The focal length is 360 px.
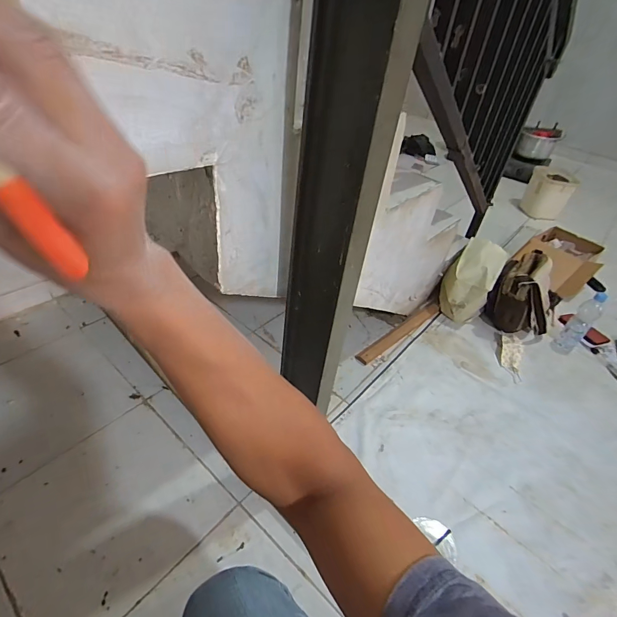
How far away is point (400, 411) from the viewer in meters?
1.06

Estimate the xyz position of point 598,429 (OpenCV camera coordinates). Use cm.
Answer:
(82.5, 34.5, 102.9)

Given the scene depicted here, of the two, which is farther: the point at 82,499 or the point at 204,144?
the point at 82,499

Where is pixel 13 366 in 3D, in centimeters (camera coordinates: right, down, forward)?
(-85.5, 16.8, 104.9)

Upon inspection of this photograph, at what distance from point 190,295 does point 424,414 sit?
0.97 meters

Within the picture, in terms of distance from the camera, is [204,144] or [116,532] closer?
[204,144]

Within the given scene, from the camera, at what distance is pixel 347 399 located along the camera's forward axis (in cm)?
110.2

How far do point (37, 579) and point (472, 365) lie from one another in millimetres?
1254

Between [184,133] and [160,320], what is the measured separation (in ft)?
0.71

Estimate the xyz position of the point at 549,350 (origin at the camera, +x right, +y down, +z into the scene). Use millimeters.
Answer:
(875, 152, 1311)

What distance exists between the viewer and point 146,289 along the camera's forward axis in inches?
8.37

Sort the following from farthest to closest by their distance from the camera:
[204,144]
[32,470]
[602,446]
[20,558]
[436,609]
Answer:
1. [602,446]
2. [32,470]
3. [20,558]
4. [204,144]
5. [436,609]

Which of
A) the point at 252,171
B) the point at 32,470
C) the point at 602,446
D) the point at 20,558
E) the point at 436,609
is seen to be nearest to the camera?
the point at 436,609

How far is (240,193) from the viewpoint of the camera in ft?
1.40

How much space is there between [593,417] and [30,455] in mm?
1529

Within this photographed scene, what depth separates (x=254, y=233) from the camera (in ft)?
1.57

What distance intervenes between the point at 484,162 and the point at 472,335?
0.59 meters

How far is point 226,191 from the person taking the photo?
0.41 m

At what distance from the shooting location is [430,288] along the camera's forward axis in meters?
1.42

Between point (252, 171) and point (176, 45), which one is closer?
point (176, 45)

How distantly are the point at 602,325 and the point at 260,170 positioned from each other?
4.760ft

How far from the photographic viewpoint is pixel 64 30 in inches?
9.71

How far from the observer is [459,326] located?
1356 mm
